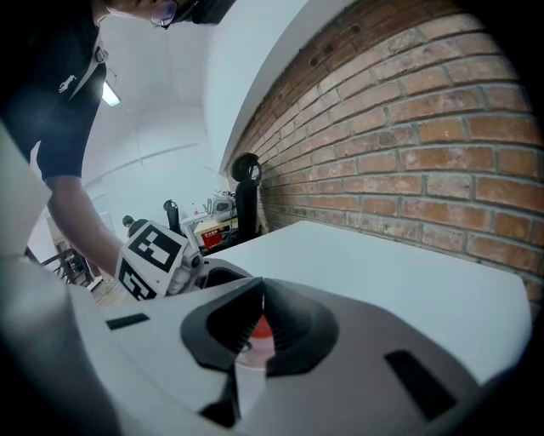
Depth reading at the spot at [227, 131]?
90.2 centimeters

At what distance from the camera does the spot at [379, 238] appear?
31.0 centimeters

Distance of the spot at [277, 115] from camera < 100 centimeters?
yes

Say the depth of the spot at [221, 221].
108.5 centimeters

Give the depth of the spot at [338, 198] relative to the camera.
41.9 centimeters

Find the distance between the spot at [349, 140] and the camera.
31.4 centimeters

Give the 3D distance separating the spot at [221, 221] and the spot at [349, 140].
105.0 centimeters

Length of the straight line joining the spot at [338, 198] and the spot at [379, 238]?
18.7 centimeters

